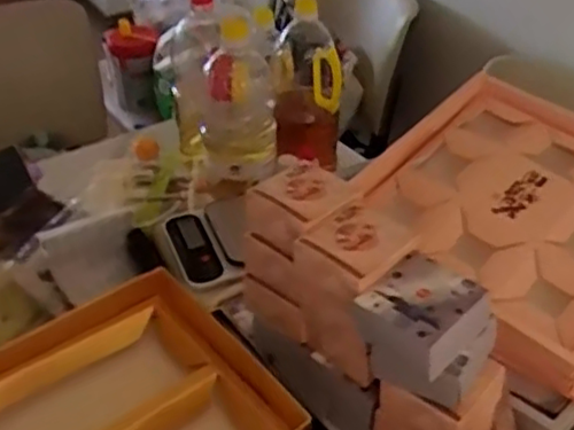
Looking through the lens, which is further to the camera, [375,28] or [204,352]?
[375,28]

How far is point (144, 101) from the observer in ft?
6.138

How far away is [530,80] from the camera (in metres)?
1.233

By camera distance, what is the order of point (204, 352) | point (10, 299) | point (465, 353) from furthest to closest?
point (10, 299) > point (204, 352) > point (465, 353)

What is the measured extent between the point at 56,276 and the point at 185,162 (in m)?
0.291

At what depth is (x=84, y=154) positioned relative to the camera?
123.8cm

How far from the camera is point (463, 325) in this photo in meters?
0.628

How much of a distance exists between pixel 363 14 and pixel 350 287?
85.7cm

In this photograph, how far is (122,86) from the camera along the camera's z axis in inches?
76.98

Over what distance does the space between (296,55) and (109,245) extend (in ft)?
1.202

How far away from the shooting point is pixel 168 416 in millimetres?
651

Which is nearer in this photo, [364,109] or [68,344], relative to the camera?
[68,344]

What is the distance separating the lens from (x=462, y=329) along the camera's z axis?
0.629m

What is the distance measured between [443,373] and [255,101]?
0.530 metres

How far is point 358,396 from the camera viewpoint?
759mm

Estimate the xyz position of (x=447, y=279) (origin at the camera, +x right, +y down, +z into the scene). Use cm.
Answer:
(14.2, 5.7, 65.5)

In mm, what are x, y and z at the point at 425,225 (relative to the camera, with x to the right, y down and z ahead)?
(158, 12, 845)

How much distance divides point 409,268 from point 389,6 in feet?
2.624

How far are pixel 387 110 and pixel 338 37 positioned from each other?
0.179 metres

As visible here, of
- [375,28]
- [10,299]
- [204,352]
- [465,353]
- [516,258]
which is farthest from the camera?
[375,28]

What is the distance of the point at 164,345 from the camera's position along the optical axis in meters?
0.722

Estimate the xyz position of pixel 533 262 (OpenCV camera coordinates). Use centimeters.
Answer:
(26.8, 5.1, 79.9)

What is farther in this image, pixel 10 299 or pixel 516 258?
pixel 10 299
